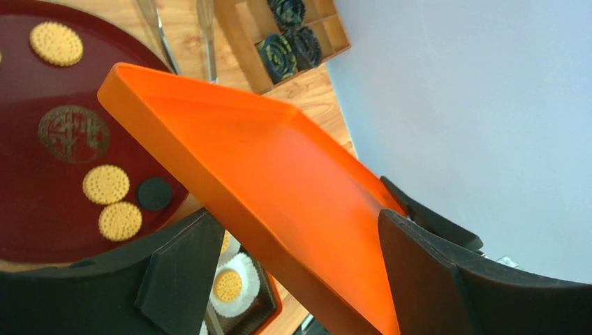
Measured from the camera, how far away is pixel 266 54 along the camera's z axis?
1.767ft

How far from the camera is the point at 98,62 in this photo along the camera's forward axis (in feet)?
1.266

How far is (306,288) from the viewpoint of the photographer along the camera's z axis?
0.415 ft

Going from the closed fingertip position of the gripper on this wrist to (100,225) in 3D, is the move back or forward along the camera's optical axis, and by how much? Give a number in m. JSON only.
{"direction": "forward", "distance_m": 0.209}

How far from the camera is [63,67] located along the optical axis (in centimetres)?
35.8

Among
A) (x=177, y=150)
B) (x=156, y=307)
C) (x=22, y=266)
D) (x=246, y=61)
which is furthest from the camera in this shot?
(x=246, y=61)

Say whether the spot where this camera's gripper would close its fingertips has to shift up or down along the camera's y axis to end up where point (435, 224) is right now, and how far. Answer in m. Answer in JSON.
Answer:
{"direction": "down", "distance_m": 0.033}

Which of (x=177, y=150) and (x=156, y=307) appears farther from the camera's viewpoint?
(x=177, y=150)

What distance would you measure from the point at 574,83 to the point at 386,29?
39.1 centimetres

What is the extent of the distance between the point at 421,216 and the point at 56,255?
392mm

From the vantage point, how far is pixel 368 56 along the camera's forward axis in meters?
0.776

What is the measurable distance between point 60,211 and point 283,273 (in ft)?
1.114

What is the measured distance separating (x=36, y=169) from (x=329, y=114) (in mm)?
582

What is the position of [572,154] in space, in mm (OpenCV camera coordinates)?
(556, -33, 610)

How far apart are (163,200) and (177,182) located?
3.8cm

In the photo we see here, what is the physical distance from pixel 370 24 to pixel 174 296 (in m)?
0.790

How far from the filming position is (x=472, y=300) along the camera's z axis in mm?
65

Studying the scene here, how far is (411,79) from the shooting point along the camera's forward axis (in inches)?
29.01

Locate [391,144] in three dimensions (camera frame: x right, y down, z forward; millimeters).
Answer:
(251, -72, 840)

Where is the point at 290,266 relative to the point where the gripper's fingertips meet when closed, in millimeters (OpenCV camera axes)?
(-4, 22, -22)

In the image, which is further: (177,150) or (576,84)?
(576,84)

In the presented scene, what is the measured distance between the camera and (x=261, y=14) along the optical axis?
1.920 feet

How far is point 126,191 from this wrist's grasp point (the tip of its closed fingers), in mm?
322

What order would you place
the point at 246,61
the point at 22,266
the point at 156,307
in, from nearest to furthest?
the point at 156,307
the point at 22,266
the point at 246,61

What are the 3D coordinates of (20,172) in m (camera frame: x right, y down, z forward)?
(-0.301, 0.002, 0.319)

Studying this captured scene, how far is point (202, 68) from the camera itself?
1.657 ft

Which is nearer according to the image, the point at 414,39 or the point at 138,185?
the point at 138,185
